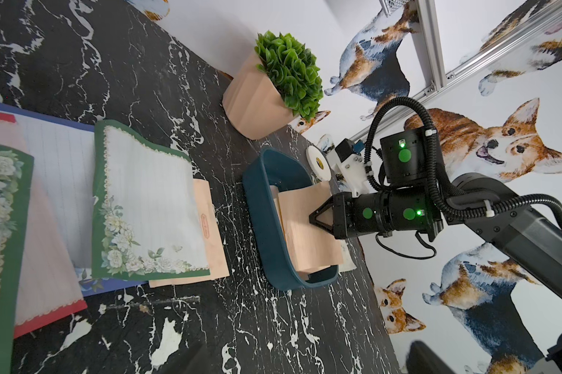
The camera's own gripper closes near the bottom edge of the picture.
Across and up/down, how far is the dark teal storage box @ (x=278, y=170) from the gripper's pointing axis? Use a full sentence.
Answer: In the gripper frame, pointing the fingers straight at the dark teal storage box @ (x=278, y=170) calls for a shift of 0.062 m to the left and 0.063 m down.
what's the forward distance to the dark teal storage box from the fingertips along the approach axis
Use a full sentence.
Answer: Along where the gripper points, the separation between its tips and the dark teal storage box is 0.428 m.
